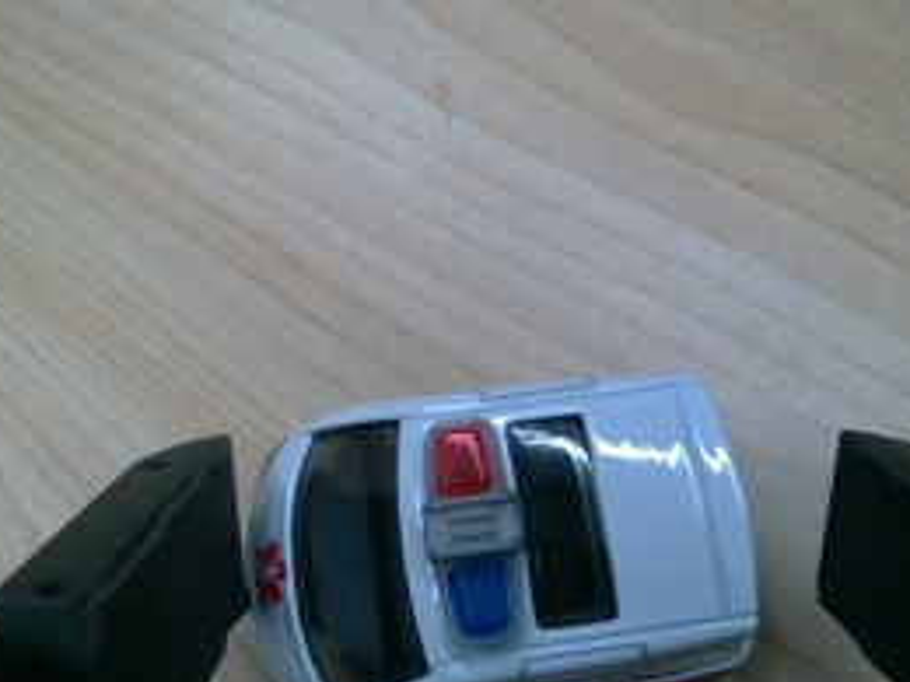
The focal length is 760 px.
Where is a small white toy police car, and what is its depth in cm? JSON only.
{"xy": [498, 550], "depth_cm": 7.1}
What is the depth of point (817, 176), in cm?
12.9
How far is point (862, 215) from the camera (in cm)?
12.7
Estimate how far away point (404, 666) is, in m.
0.078
